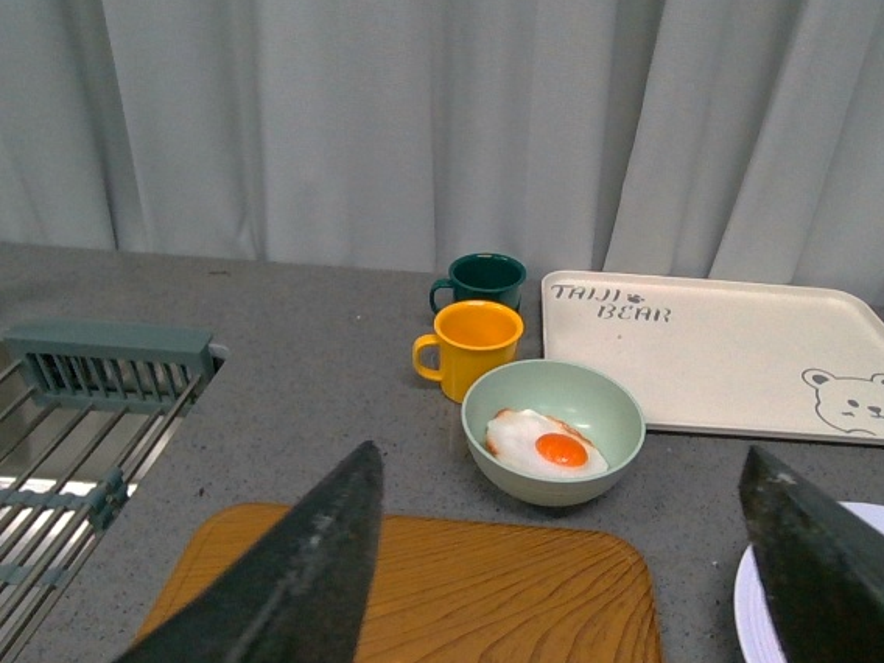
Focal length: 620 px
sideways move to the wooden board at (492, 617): Left: 0.5 inches
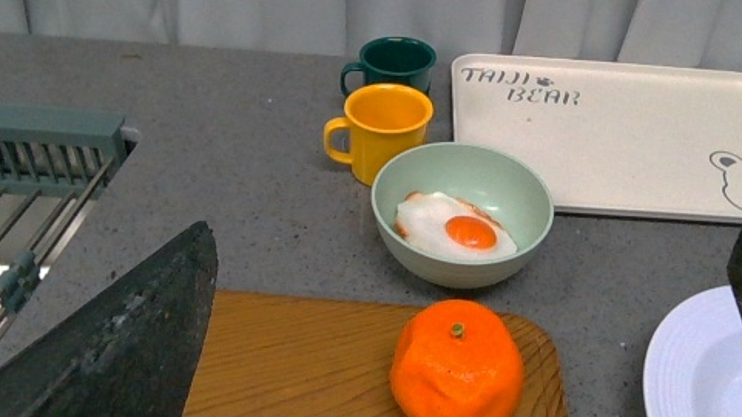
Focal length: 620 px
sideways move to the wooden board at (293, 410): Left: 3.0 inches
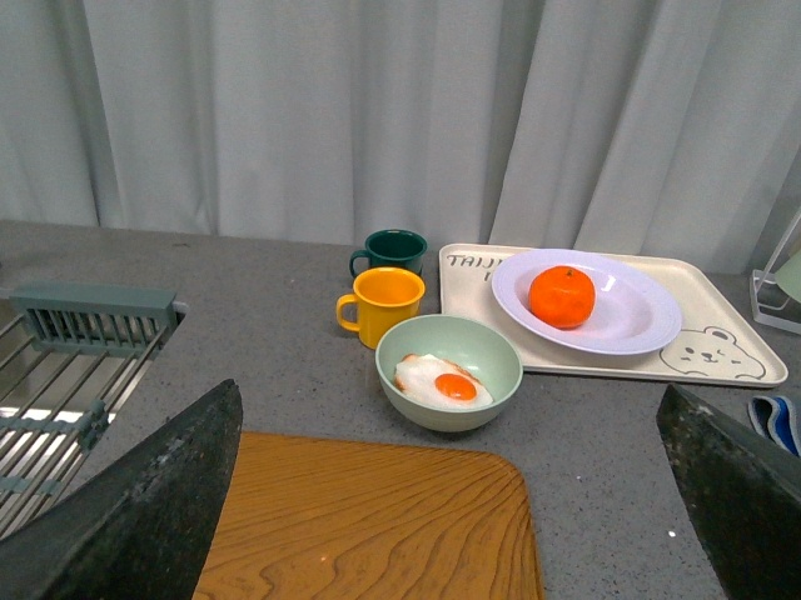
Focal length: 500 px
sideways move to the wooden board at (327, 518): Left: 2.5 inches
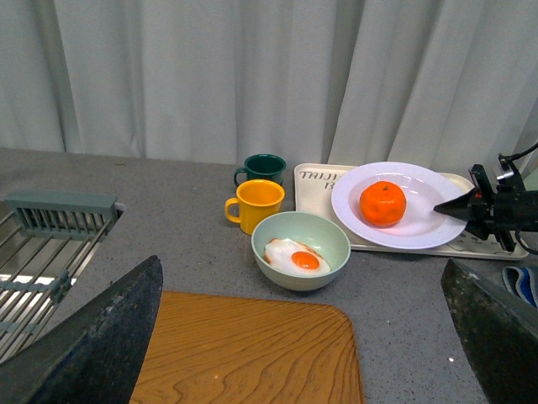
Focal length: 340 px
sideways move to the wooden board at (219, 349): Left: 2.5 inches
